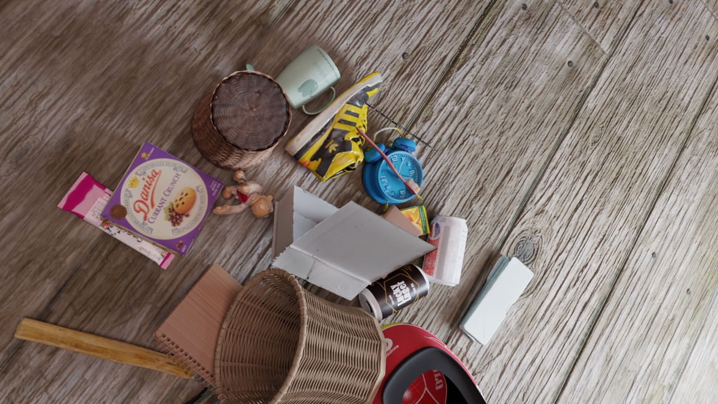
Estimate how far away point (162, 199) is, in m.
0.84
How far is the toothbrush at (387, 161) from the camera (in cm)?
96.3
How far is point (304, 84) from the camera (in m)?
0.91
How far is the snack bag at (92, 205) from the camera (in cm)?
86.0
